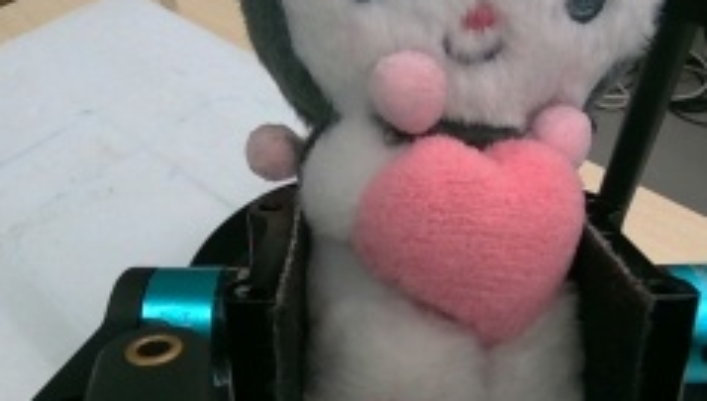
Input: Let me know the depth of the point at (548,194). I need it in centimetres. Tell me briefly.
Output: Close to 8.0 cm.
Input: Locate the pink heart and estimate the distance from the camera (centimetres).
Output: (473,227), 7.7 cm
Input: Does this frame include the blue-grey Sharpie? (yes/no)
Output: no
